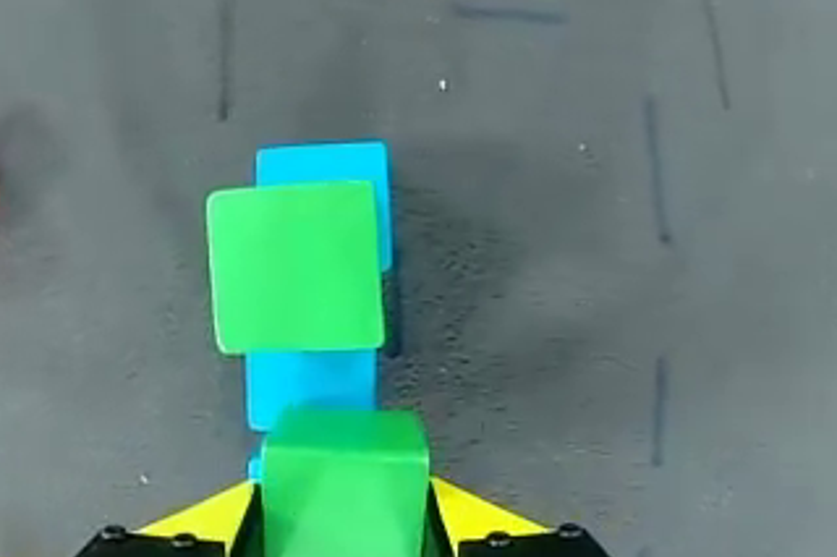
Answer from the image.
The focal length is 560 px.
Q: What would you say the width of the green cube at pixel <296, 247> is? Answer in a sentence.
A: The breadth of the green cube at pixel <296, 247> is about 2.9 cm.
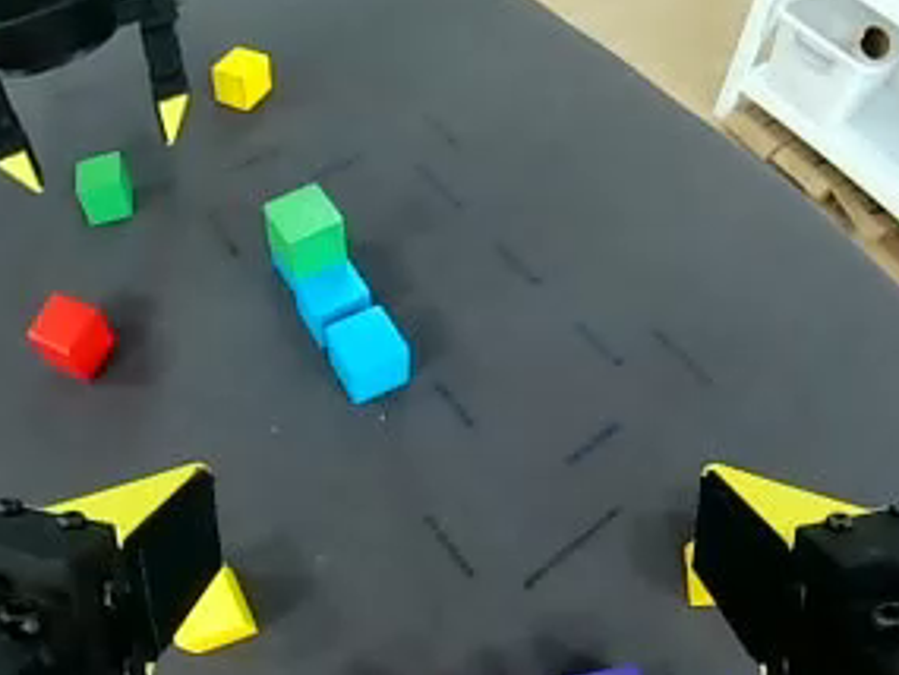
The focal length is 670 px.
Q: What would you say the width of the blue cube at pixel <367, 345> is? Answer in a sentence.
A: The breadth of the blue cube at pixel <367, 345> is about 3.5 cm.
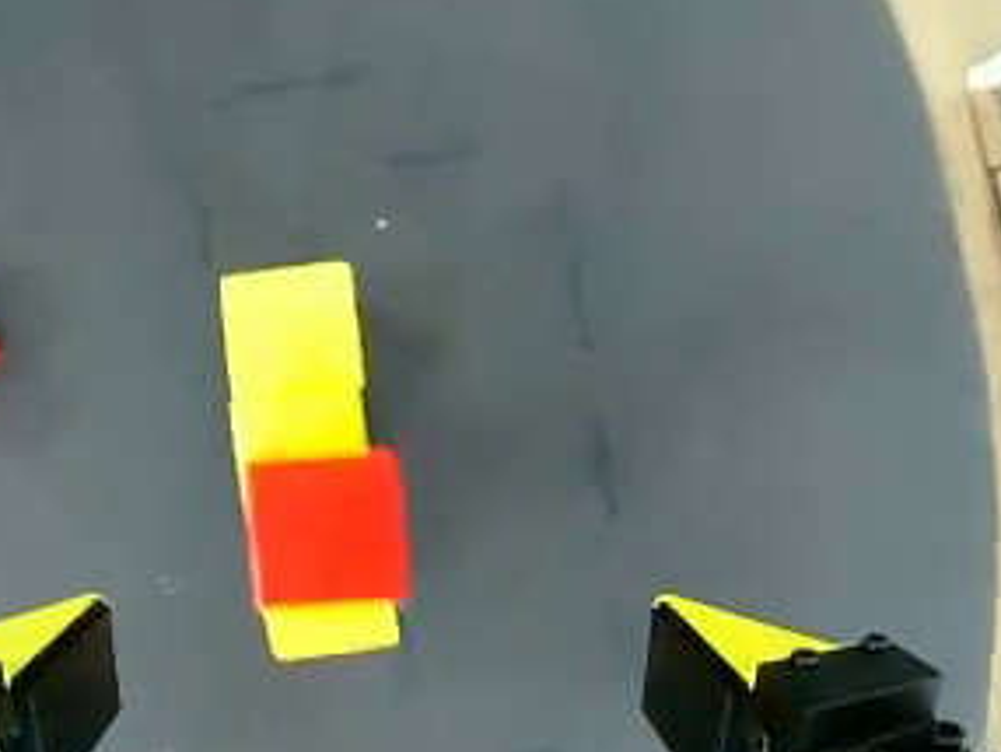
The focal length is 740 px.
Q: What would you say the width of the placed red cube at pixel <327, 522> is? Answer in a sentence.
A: The breadth of the placed red cube at pixel <327, 522> is about 3.4 cm.
